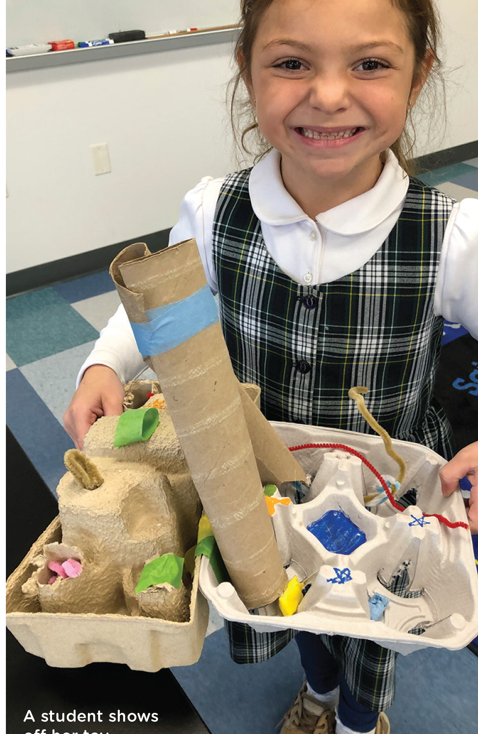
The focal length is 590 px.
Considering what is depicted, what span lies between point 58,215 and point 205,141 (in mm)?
585

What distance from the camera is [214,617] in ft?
3.47

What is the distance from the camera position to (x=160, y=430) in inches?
18.5

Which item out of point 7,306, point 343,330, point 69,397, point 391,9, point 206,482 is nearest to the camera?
point 206,482

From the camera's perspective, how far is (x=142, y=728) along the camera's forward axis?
1.38 feet

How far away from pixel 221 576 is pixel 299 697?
1.81 ft

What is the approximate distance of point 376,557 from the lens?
503 millimetres

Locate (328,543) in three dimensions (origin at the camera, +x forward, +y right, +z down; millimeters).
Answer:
(523, 78, 155)

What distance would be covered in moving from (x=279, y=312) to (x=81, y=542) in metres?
0.33

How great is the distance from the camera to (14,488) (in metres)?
0.59

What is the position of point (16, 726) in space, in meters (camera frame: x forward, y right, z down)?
(0.42, -0.16, 0.25)

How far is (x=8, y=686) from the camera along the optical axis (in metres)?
0.44

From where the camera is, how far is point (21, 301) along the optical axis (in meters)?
1.97

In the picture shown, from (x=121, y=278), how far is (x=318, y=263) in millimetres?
329

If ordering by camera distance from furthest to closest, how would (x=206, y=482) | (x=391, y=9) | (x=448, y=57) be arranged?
1. (x=448, y=57)
2. (x=391, y=9)
3. (x=206, y=482)

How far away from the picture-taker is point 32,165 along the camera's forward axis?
70.7 inches

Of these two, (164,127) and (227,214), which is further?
(164,127)

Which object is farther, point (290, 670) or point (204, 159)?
point (204, 159)

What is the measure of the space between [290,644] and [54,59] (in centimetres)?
160

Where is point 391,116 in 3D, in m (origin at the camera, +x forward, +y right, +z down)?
(0.53, 0.14, -0.23)

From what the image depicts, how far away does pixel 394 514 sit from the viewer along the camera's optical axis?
0.54 metres

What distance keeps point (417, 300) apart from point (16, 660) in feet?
1.62

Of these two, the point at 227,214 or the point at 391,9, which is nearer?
the point at 391,9
